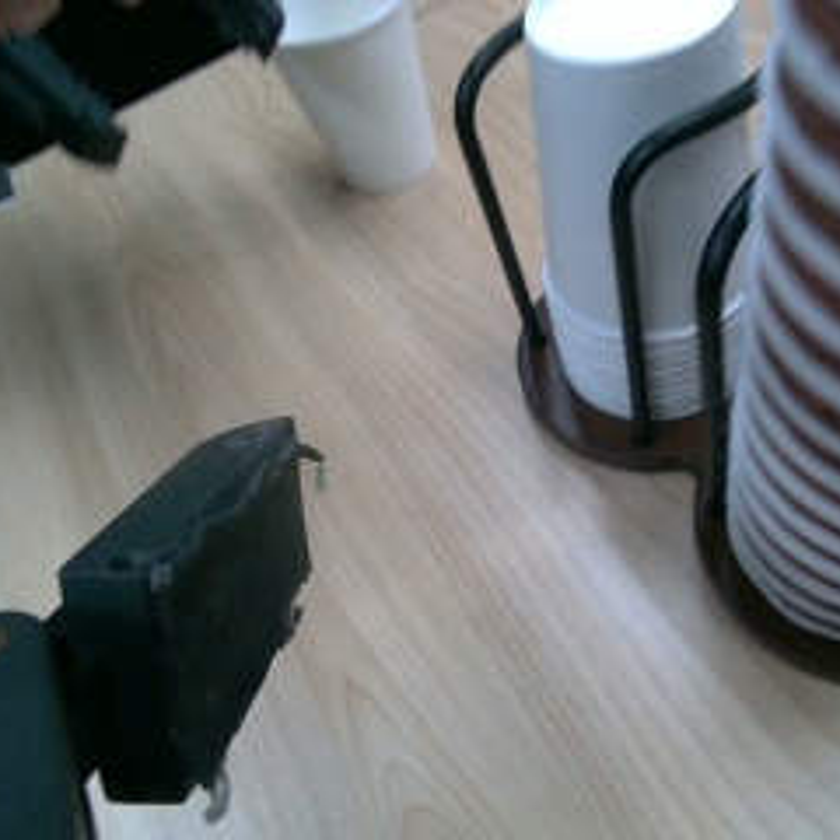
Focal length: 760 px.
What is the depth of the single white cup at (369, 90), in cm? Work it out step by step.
Physical size ≈ 6.3 cm
Endpoints: (298, 102), (426, 82)
Size in the image = sqrt((426 - 298)^2 + (102 - 82)^2) = 130 px
Distance from the camera = focal length * physical size / size in the image = 760 * 6.3 / 130 = 36.8 cm
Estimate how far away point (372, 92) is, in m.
0.36
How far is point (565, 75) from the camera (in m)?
0.19
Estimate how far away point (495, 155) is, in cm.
40.7
